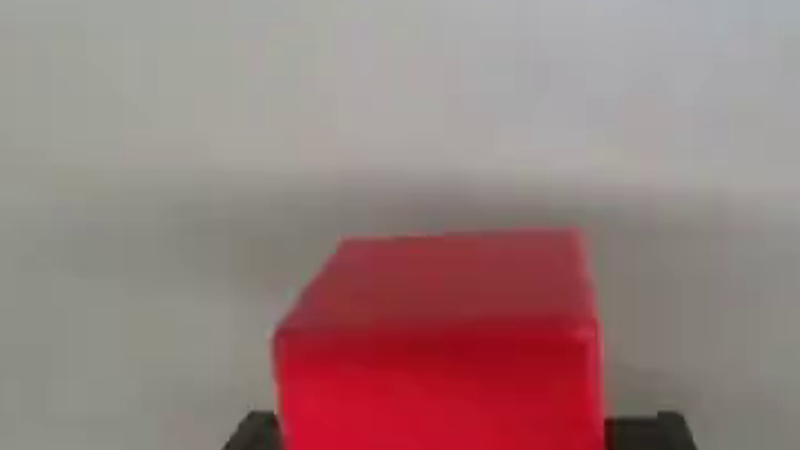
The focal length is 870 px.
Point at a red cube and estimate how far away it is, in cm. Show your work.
Position in the image: (437, 355)
Edge pixels: (284, 430), (603, 415)
Size in pixels = √((603 − 284)² + (430 − 415)²) = 319 px
Physical size ≈ 4.3 cm
Distance from the camera = focal length × physical size / size in pixels = 870 × 4.3 / 319 = 11.7 cm
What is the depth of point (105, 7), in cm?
22.7
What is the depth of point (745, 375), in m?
0.231
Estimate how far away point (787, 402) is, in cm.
23.2
